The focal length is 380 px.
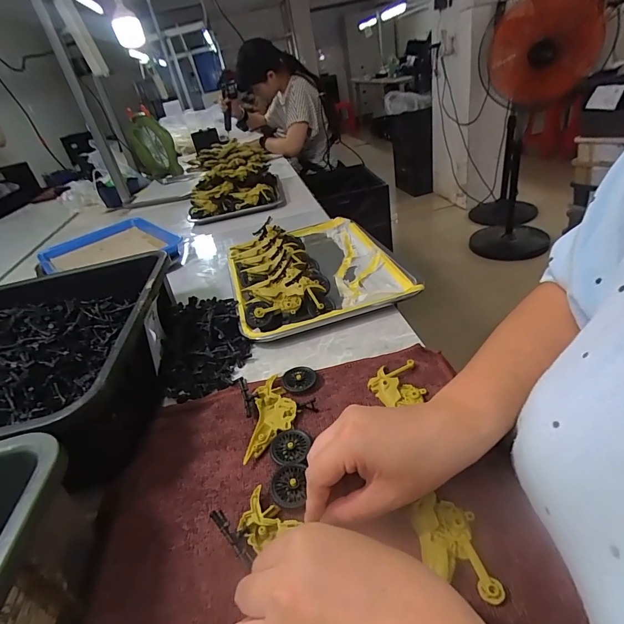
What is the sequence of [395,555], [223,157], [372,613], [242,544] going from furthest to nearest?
[223,157]
[242,544]
[395,555]
[372,613]

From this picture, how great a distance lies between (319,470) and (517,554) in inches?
5.34

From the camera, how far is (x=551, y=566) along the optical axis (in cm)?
23.4

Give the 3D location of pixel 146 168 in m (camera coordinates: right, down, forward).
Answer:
(-0.716, -0.618, 1.636)

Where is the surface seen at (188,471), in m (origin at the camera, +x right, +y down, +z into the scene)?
(-0.112, 0.144, 0.343)

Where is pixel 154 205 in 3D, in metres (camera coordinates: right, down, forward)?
(-0.532, -0.358, 1.279)

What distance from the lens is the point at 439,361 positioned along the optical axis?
0.40 meters

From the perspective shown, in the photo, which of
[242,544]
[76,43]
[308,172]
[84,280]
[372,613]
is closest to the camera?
[372,613]

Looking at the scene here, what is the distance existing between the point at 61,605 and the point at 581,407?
1.120ft

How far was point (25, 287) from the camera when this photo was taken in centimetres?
58.9

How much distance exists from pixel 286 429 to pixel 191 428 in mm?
99

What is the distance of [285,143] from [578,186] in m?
1.26

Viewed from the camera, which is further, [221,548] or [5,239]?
[5,239]

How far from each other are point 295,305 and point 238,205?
58.2 cm

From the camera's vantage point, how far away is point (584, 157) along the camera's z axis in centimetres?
154.2

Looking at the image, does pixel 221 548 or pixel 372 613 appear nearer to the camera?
pixel 372 613

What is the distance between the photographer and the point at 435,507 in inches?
10.75

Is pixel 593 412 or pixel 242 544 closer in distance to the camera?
pixel 593 412

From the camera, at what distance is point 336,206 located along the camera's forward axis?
1.44 metres

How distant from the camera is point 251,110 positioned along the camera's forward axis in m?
2.04

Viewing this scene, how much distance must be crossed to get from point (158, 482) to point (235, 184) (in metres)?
0.85

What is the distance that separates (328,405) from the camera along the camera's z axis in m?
0.38

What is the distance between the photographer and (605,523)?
17.6 centimetres
